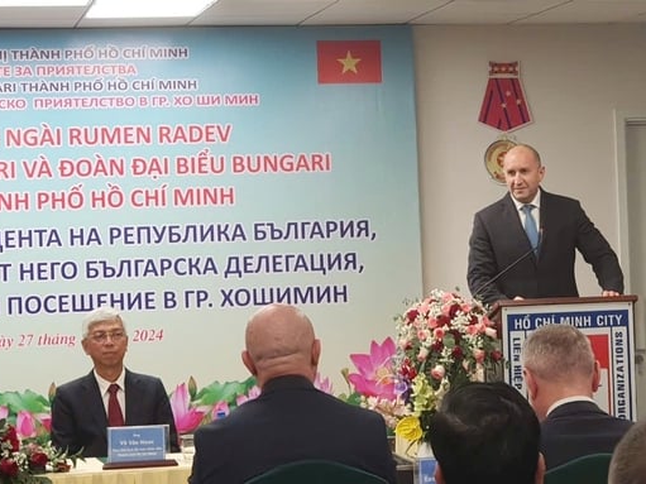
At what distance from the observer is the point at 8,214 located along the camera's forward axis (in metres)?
7.74

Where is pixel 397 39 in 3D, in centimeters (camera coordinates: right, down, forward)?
(42, -114, 819)

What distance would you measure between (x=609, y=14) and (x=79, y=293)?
3328mm

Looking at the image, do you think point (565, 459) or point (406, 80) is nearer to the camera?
point (565, 459)

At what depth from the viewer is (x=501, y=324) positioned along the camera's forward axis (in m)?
5.65

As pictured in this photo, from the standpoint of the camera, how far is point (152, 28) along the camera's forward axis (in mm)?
7941

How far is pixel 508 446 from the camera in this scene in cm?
256

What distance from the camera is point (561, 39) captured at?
8.43 meters

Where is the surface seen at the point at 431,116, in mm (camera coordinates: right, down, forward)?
(620, -714, 8256)

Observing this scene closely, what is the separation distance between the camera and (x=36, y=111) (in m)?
7.81

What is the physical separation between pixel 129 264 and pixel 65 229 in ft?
1.28

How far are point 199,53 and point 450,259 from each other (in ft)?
5.99

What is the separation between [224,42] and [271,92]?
14.9 inches

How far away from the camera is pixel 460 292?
825 cm

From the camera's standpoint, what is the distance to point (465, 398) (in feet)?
8.64

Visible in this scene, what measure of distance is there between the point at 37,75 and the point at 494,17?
252cm

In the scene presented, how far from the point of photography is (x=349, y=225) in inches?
317

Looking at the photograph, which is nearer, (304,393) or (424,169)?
(304,393)

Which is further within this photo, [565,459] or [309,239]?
[309,239]

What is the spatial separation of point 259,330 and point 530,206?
3.17 metres

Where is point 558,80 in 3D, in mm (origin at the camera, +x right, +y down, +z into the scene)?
(1369, -943, 8409)
